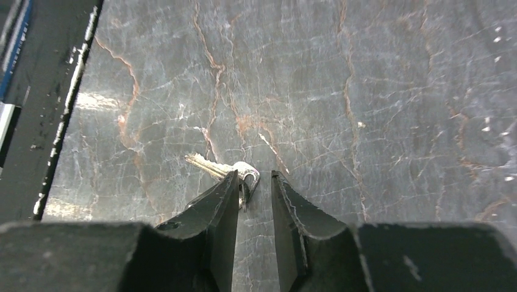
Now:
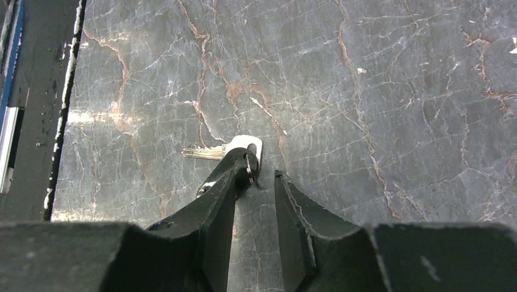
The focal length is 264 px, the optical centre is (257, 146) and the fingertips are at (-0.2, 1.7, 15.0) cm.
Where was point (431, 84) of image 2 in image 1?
[418, 146]
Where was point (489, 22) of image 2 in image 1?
[469, 101]
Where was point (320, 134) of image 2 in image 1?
[319, 177]
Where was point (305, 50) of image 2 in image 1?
[314, 97]
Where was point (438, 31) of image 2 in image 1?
[428, 101]
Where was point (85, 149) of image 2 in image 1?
[86, 159]
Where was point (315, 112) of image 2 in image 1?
[316, 156]
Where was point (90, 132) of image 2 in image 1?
[93, 143]
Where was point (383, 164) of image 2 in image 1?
[370, 211]
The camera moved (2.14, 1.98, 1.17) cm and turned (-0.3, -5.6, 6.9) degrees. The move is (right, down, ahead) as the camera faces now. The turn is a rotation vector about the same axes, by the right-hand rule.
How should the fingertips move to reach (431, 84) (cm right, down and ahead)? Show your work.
In image 1: (418, 146)
Lens distortion: small
Corrected for the turn = (418, 146) rotated by (0.3, 5.6, -6.9) degrees = (454, 122)
Disparity in y = 122 - 84 = 38 px
Pixels from centre = 122 - 146 = -24 px
Depth = (focal length * move down - pixels from centre * move ahead) / disparity = (264 * 1.98 - (-24) * 1.17) / 38 = (522.72 - (-28.08)) / 38 = 550.8 / 38 = 14.5 cm
Right of the camera = (x - centre x) * depth / focal length = (431 - 257) * 14.5 / 264 = 9.6 cm
Down from the camera = (y - centre y) * depth / focal length = (84 - 146) * 14.5 / 264 = -3.4 cm
From the fingertips = (right, down, depth) - fingertips = (9.6, -3.4, 14.5) - (-0.2, 1.7, 15.0) = (9.8, -5.1, -0.5) cm
Would closing now pinch that exact spot? no
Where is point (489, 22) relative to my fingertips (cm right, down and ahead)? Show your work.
In image 1: (469, 101)
Lens distortion: small
Corrected for the turn = (469, 101) rotated by (0.3, 5.6, -6.9) degrees = (507, 66)
Disparity in y = 66 - 22 = 44 px
Pixels from centre = 66 - 146 = -80 px
Depth = (focal length * move down - pixels from centre * move ahead) / disparity = (264 * 1.98 - (-80) * 1.17) / 44 = (522.72 - (-93.6)) / 44 = 616.32 / 44 = 14.0 cm
Right of the camera: about 12.4 cm
Down from the camera: about -6.7 cm
From the fingertips = (right, down, depth) - fingertips = (12.4, -6.7, 14.0) - (-0.2, 1.7, 15.0) = (12.6, -8.4, -1.0) cm
Would closing now pinch that exact spot? no
